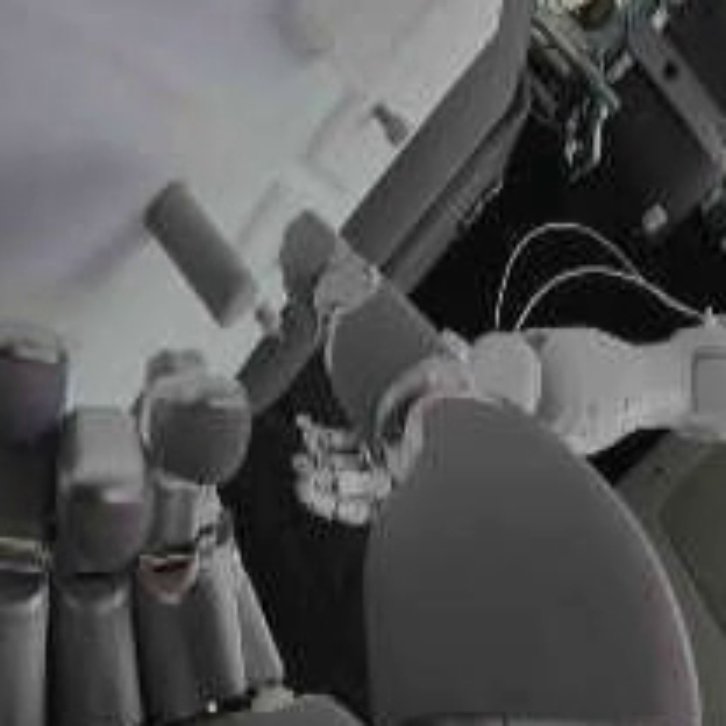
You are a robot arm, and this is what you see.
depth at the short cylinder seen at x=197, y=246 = 0.130 m
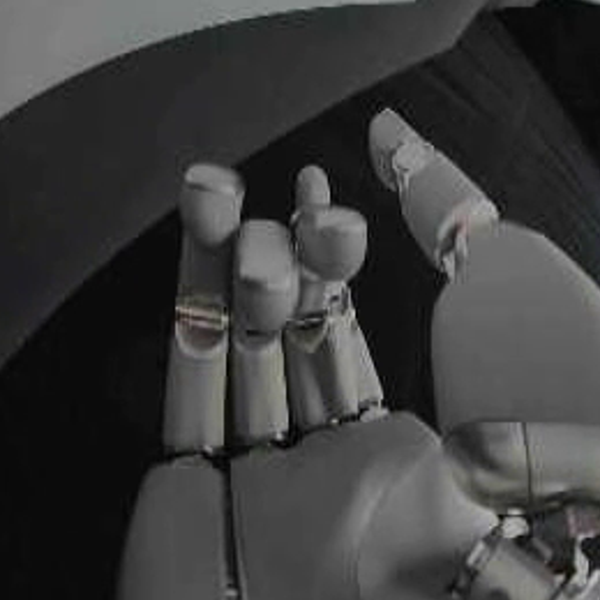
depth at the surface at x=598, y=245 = 1.418 m
